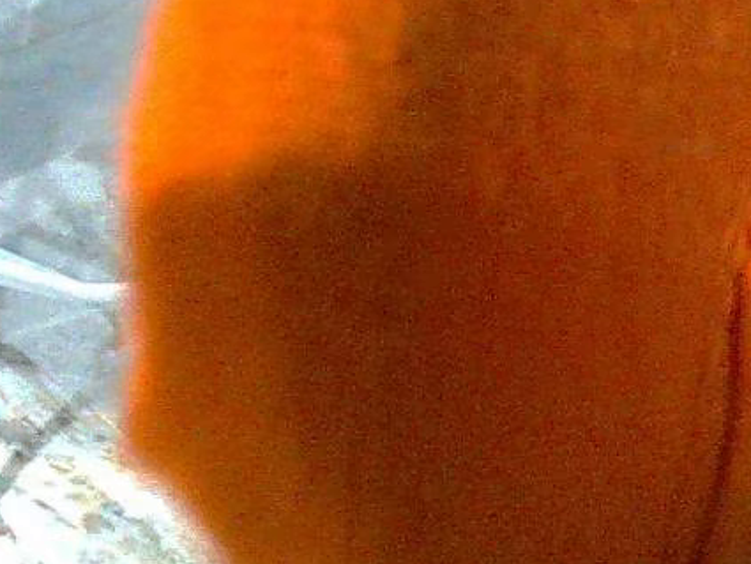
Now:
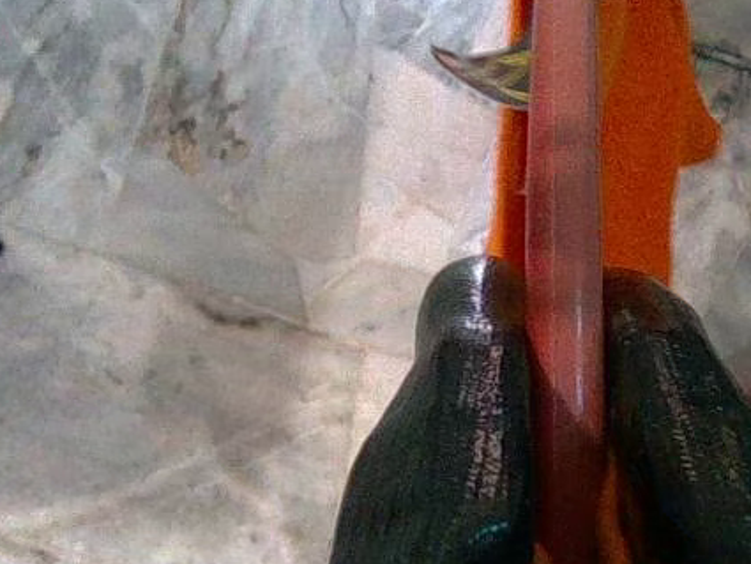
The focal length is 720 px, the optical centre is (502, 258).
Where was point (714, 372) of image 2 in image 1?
on the gripper
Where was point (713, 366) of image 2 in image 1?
on the gripper
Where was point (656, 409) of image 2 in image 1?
on the gripper
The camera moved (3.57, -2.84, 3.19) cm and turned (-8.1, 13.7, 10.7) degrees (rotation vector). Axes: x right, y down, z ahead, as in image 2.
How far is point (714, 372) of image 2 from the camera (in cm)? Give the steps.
Same point in image 1: it moves with the camera, so can't triangulate
Estimated depth ≈ 7.0 cm
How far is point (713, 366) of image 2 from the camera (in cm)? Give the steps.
Same point in image 1: it moves with the camera, so can't triangulate
Estimated depth ≈ 7.0 cm
